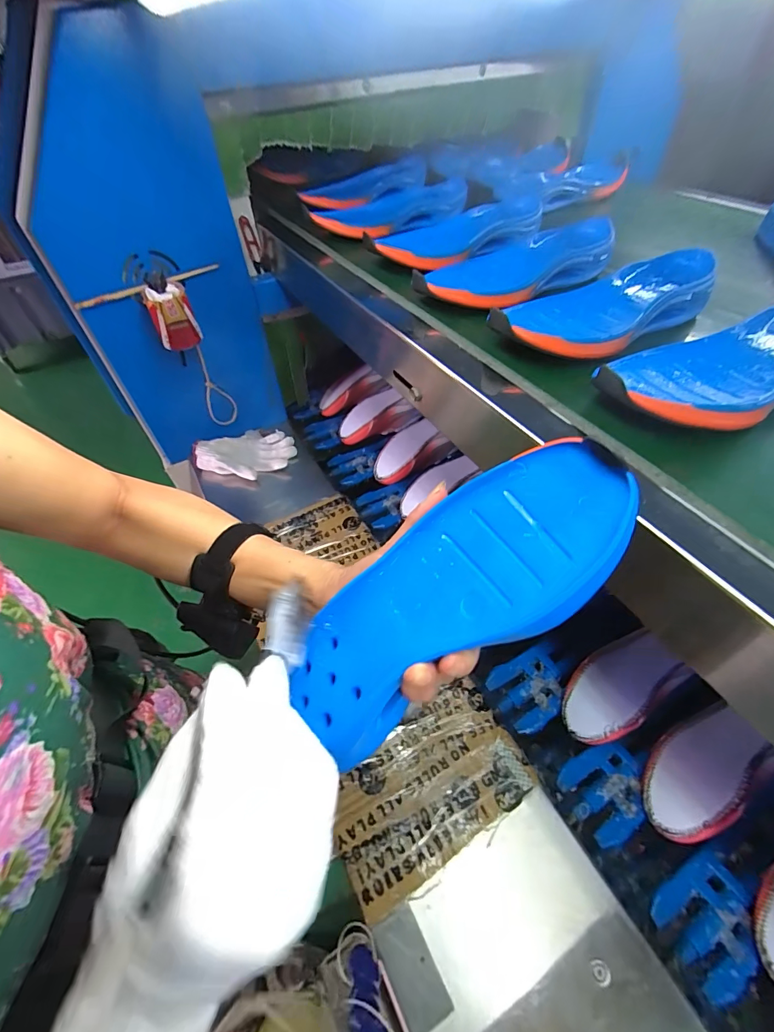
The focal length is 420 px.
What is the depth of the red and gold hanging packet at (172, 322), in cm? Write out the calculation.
Endpoints: (146, 285), (173, 352)
Real size ≈ 12.2 cm
Size in the image = √((173 - 146)² + (352 - 285)²) = 72 px
Distance = focal length × real size / size in the image = 420 × 12.2 / 72 = 71.2 cm
